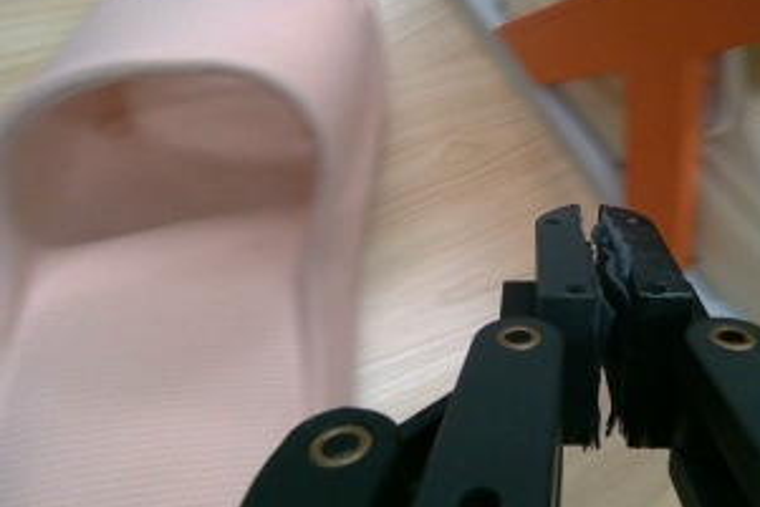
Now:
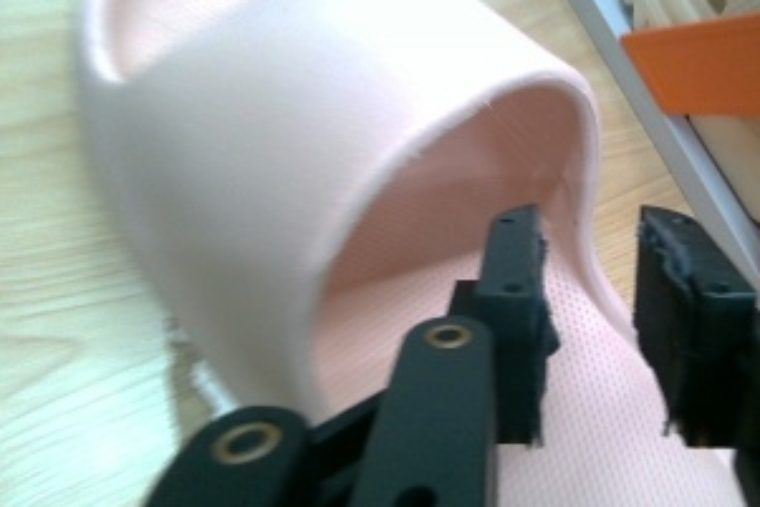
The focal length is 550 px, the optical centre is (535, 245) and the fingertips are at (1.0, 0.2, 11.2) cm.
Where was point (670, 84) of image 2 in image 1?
[537, 61]
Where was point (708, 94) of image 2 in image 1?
[562, 64]
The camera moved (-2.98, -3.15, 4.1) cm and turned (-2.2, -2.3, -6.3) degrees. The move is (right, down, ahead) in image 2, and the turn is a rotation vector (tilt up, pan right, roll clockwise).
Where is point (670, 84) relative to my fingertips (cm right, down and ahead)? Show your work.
In image 1: (537, 61)
Lens distortion: small
Corrected for the turn = (537, 61) rotated by (2.2, 2.3, 6.3) degrees = (581, 39)
Parallax in x = 581 - 670 = -89 px
Pixels from centre = 581 - 535 = 46 px
Depth = (focal length * move right - pixels from centre * move ahead) / parallax = (550 * (-2.98) - 46 * 4.1) / (-89) = (-1639 - 188.6) / (-89) = -1827.6 / (-89) = 20.5 cm
Right of the camera = (x - centre x) * depth / focal length = (670 - 535) * 20.5 / 550 = 5.0 cm
Down from the camera = (y - centre y) * depth / focal length = (84 - 245) * 20.5 / 550 = -6.0 cm
From the fingertips = (right, down, depth) - fingertips = (5.0, -6.0, 20.5) - (1.0, 0.2, 11.2) = (4.0, -6.2, 9.3) cm
Between the fingers? no
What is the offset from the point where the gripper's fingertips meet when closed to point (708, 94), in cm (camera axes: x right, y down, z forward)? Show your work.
In image 1: (562, 64)
Lens distortion: small
Corrected for the turn = (562, 64) rotated by (2.2, 2.3, 6.3) degrees = (606, 45)
Parallax in x = 606 - 708 = -102 px
Pixels from centre = 606 - 535 = 71 px
Depth = (focal length * move right - pixels from centre * move ahead) / parallax = (550 * (-2.98) - 71 * 4.1) / (-102) = (-1639 - 291.1) / (-102) = -1930.1 / (-102) = 18.9 cm
Right of the camera = (x - centre x) * depth / focal length = (708 - 535) * 18.9 / 550 = 5.9 cm
Down from the camera = (y - centre y) * depth / focal length = (94 - 245) * 18.9 / 550 = -5.2 cm
From the fingertips = (right, down, depth) - fingertips = (5.9, -5.2, 18.9) - (1.0, 0.2, 11.2) = (4.9, -5.4, 7.7) cm
Between the fingers? no
